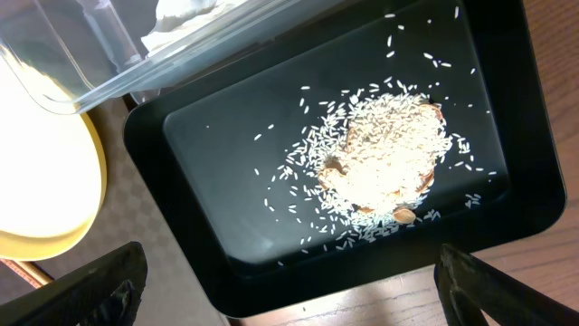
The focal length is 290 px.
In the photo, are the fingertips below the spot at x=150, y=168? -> yes
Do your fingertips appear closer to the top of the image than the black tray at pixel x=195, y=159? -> no
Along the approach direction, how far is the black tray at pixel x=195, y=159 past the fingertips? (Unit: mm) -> roughly 159 millimeters
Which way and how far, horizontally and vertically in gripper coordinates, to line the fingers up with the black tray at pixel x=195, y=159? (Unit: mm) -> 79 millimeters left; 32 millimeters down
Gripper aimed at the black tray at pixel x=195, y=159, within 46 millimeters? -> no
